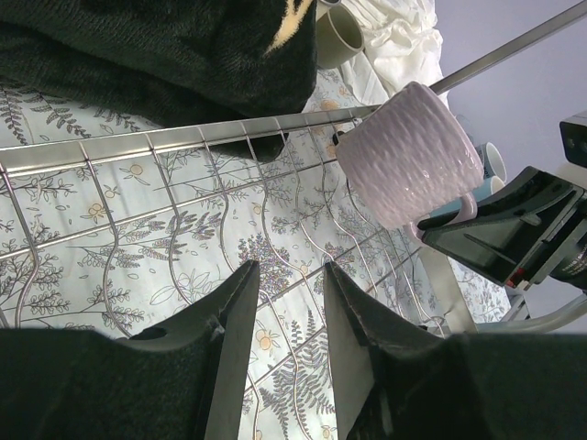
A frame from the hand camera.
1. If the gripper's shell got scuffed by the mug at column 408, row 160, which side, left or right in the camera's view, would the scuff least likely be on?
Left
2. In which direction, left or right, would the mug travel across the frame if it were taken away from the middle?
Right
